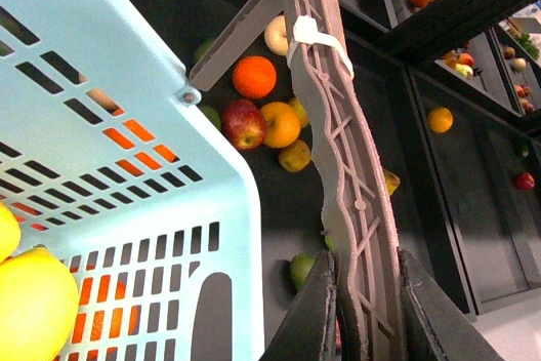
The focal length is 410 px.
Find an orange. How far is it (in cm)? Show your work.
Position in the image: (253, 75)
Edges: (233, 77), (276, 77)
Size in pixels = 276 - 233 = 43 px
Real size ≈ 7.6 cm
Depth = focal length · real size / size in pixels = 410 · 7.6 / 43 = 72.5 cm
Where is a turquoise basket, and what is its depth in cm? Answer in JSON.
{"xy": [135, 193], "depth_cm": 30.0}
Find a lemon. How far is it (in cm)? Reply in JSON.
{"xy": [26, 306], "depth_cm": 25.7}
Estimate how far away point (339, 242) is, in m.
0.093
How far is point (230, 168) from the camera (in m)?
0.285
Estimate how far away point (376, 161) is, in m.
0.105
